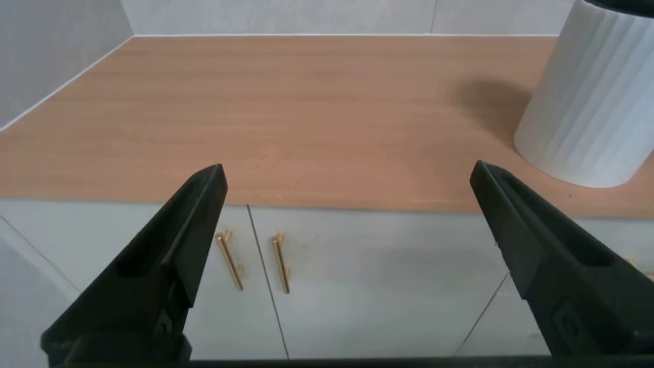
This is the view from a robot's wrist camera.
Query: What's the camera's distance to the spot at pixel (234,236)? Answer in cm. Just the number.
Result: 49.6
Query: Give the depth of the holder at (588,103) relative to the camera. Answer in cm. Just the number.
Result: 36.3
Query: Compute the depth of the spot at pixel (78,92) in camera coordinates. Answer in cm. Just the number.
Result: 64.3
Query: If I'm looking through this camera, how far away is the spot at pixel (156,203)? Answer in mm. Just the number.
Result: 444
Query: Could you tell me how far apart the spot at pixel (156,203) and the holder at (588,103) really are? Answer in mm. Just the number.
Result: 537
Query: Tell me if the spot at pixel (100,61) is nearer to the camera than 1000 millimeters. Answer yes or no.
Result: yes
